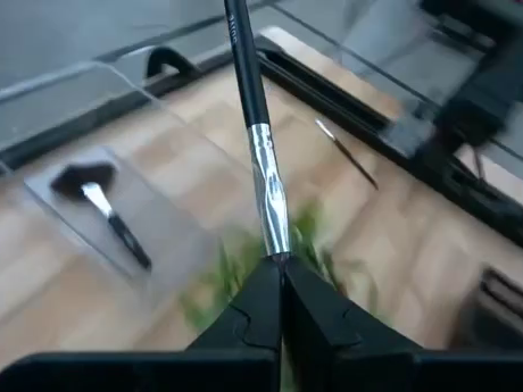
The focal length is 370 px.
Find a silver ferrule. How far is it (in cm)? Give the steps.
Location: (266, 175)
Opposite edges: (258, 123), (279, 252)
Size in pixels = sqrt((279 - 258)^2 + (252 - 123)^2) = 131 px
Real size ≈ 4.1 cm
Depth = focal length * real size / size in pixels = 370 * 4.1 / 131 = 11.6 cm
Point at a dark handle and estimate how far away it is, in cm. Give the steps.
Location: (117, 223)
Opposite edges: (111, 215), (149, 267)
Size in pixels = sqrt((149 - 111)^2 + (267 - 215)^2) = 64 px
Real size ≈ 6.8 cm
Depth = focal length * real size / size in pixels = 370 * 6.8 / 64 = 39.3 cm
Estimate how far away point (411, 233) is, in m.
0.50
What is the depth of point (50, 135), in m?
0.42
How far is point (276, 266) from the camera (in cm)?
9.9
